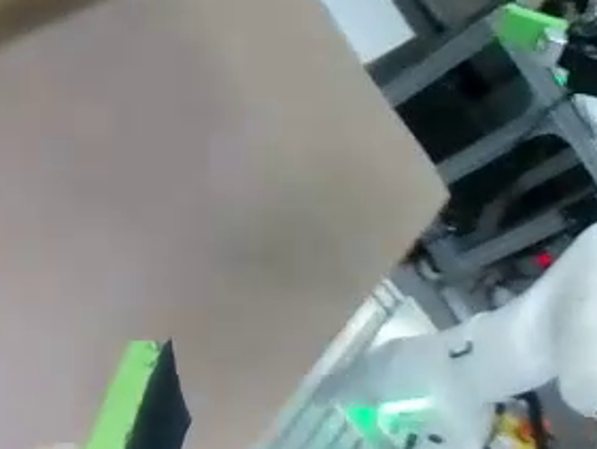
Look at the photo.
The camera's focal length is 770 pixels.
Query: Give the depth of the spot at (x=542, y=79) relative to the camera. Spell it out.
Result: one hundred eighty centimetres
Query: please estimate depth for the spot at (x=239, y=269)
Spell it out.
Result: seventy-nine centimetres
Query: Which is further off, the spot at (x=532, y=379) or the spot at (x=383, y=354)?
Result: the spot at (x=383, y=354)
